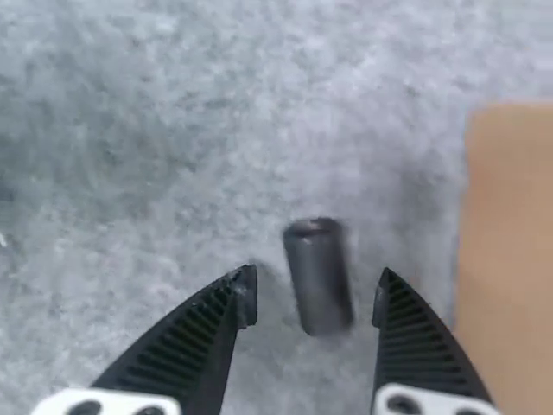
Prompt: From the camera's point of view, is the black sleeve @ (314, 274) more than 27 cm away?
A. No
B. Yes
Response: A. No

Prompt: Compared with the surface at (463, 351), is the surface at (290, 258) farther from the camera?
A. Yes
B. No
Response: A. Yes

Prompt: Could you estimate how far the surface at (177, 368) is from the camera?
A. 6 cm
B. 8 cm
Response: B. 8 cm

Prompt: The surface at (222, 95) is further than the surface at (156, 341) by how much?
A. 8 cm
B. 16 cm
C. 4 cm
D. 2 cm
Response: D. 2 cm

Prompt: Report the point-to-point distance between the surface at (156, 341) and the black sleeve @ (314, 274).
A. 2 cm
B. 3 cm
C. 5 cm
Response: C. 5 cm

